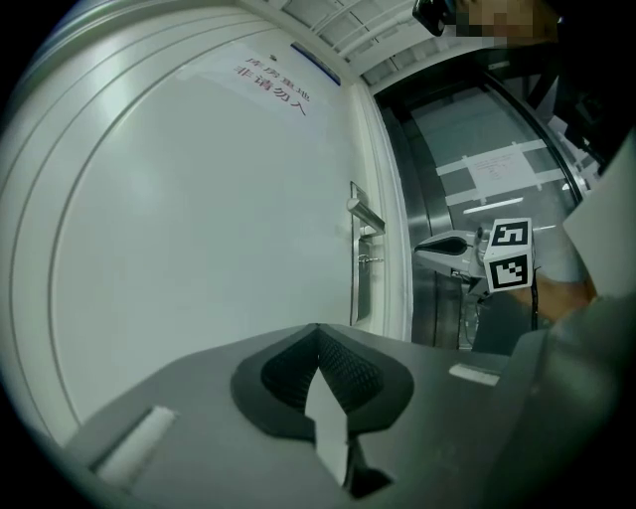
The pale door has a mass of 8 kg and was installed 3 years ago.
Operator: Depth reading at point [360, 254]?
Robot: about 0.32 meters
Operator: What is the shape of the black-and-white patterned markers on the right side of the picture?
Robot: The black-and-white patterned markers are square.
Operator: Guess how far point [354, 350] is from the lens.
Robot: about 0.07 meters
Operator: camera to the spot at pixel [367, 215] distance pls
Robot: about 0.25 meters
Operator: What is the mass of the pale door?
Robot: The mass of the pale door is 8 kg.
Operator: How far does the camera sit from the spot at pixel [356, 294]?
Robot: about 0.30 meters
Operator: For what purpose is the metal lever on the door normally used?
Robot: Opening and closing the door
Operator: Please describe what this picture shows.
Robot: The picture shows a wide-angle view from a gripper facing a pale door with red Chinese lettering, with a second gripper bearing black-and-white markers at the right and a partly visible person whose face is pixelated.
